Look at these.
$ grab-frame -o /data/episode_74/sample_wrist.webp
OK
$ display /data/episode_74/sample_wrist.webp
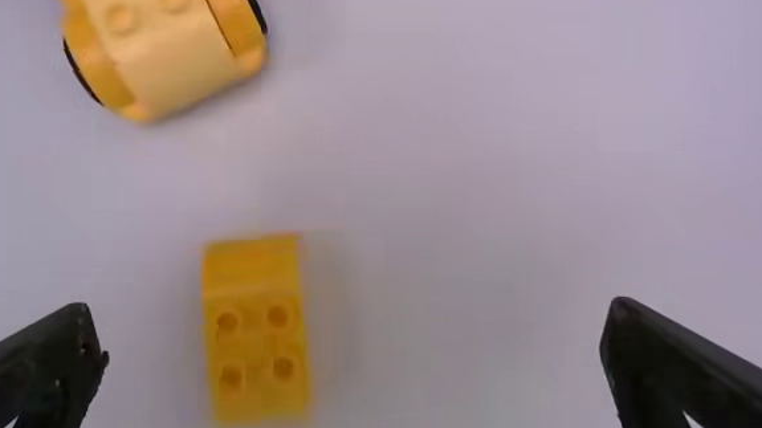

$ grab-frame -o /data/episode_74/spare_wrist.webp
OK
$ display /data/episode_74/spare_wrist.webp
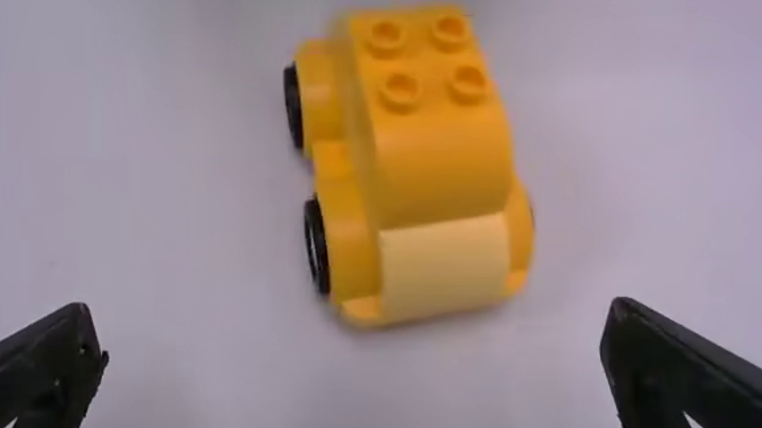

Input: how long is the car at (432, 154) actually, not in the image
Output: From one end to the other, the car at (432, 154) is roughly 8.3 cm.
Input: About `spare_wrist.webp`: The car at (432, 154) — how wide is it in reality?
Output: For the car at (432, 154), the width is 5.5 cm.
